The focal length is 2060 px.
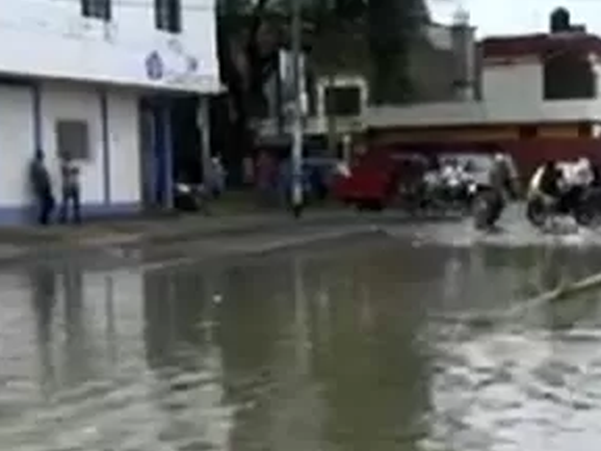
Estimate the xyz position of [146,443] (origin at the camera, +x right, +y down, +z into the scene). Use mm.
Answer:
(-772, 1095, 10318)

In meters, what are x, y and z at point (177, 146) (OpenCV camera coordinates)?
(-3.19, -2.04, 53.87)

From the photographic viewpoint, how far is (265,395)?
12345mm

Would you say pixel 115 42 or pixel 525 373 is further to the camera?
pixel 115 42

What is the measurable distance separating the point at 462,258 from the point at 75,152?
15.5 meters

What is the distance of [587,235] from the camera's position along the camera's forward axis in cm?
3727

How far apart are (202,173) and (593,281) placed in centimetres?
3048

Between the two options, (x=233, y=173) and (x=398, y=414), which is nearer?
(x=398, y=414)

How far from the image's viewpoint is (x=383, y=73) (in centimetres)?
5379

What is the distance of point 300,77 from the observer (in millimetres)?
50305

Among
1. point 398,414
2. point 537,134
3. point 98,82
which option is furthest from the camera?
point 537,134

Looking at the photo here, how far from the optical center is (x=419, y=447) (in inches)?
394

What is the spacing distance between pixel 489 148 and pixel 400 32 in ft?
77.7

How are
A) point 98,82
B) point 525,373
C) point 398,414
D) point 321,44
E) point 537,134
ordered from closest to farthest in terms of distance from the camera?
point 398,414, point 525,373, point 98,82, point 321,44, point 537,134

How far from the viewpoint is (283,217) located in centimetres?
4766

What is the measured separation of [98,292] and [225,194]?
96.5ft

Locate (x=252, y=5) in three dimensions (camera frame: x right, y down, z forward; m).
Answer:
(-1.19, -5.49, 51.96)

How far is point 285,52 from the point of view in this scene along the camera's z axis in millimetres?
55095

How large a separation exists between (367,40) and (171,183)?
22.9ft

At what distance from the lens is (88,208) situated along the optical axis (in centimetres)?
4382

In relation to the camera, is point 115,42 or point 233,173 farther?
point 233,173

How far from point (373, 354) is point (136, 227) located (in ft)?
87.3

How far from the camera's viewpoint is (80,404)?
12.1 metres
